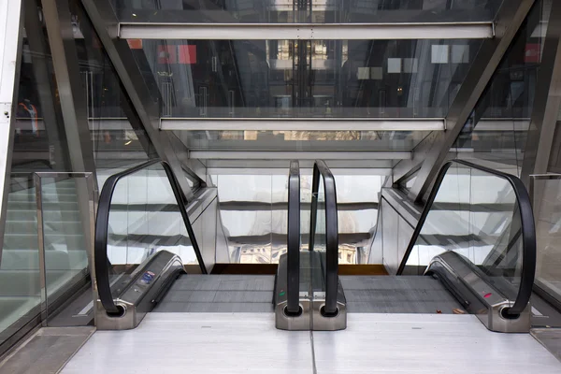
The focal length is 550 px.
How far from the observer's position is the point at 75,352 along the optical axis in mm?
3020

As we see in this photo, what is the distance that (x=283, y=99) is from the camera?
7.92 metres

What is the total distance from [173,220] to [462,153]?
4104 millimetres

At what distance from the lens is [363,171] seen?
13344 mm

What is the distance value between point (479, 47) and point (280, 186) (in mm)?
7830

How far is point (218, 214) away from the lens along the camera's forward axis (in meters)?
14.0

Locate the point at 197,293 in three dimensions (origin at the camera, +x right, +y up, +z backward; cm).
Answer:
(-68, -87, -457)

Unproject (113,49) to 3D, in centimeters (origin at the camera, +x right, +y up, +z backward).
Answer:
(-186, 154, -619)

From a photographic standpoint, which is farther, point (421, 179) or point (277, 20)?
point (421, 179)

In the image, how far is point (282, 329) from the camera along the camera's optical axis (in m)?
3.35

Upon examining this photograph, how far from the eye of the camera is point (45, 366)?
2822 mm

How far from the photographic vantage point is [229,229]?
47.3 ft

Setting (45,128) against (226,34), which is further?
(226,34)

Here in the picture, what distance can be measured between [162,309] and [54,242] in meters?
0.96

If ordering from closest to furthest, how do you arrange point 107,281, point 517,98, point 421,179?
1. point 107,281
2. point 517,98
3. point 421,179

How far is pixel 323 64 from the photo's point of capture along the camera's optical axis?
25.3 ft

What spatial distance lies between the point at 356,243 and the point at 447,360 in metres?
11.9

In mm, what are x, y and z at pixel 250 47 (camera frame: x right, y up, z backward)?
(-412, 1895, -7523)

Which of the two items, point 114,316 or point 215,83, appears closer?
point 114,316

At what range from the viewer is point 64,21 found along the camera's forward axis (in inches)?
189

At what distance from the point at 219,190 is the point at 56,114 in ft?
30.6

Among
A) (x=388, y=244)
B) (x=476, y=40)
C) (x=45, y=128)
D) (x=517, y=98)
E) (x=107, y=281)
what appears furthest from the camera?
(x=388, y=244)

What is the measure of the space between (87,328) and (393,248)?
8.90 m
